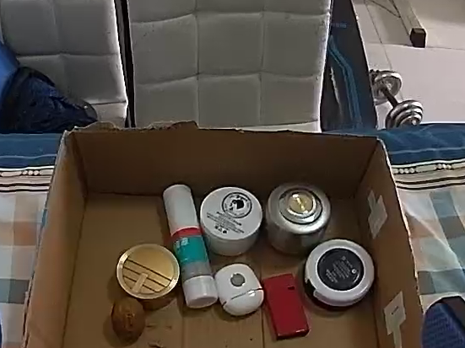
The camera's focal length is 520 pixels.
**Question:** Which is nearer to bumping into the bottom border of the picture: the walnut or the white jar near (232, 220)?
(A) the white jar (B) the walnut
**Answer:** (B) the walnut

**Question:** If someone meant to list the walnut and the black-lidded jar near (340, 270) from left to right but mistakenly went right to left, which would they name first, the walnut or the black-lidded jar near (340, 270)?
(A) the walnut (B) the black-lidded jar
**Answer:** (B) the black-lidded jar

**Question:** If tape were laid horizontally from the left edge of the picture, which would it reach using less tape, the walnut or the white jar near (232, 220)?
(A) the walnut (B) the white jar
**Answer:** (A) the walnut

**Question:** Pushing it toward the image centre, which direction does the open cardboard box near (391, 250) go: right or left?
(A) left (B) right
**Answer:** (A) left

